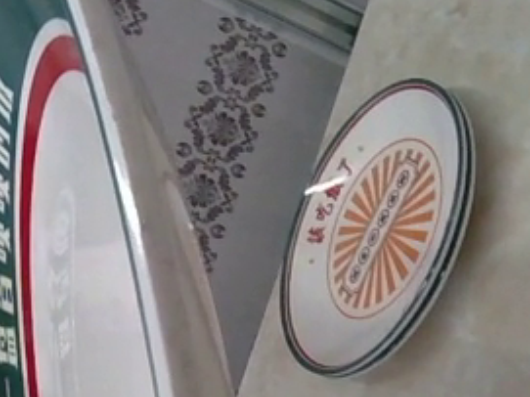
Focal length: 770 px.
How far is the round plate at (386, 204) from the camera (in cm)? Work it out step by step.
Actual size ≈ 19.3 cm
Edge pixels: (320, 372), (437, 86)
Size in the image = sqrt((437 - 320)^2 + (372 - 86)^2) = 309 px
Distance = focal length * actual size / size in the image = 770 * 19.3 / 309 = 48.1 cm
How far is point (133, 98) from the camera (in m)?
0.071
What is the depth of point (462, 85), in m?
0.494
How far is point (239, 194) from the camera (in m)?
0.721
